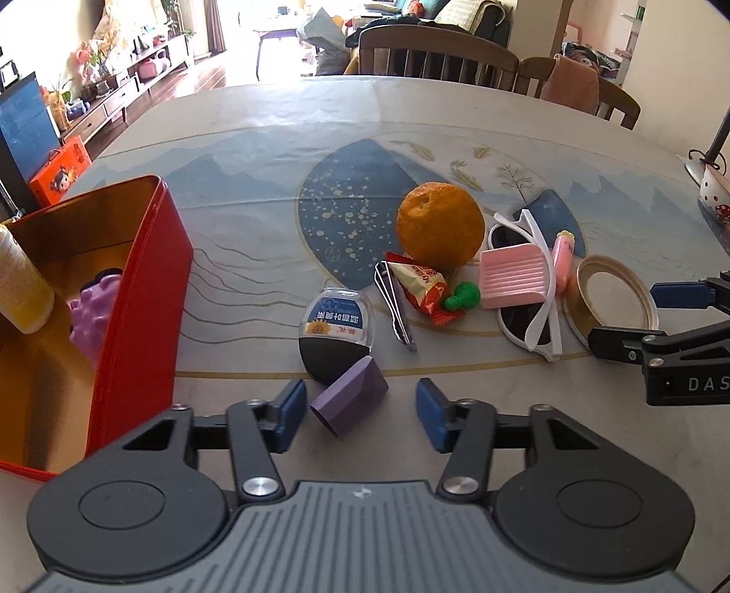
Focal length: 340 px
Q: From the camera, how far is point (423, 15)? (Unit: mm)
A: Around 1992 millimetres
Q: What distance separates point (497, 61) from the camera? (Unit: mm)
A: Around 707 millimetres
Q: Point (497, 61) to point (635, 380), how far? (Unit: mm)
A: Around 916 millimetres
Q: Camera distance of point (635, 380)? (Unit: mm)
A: Around 170 millimetres
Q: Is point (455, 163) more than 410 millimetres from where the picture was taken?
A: No
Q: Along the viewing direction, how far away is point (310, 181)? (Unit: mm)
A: Around 270 millimetres
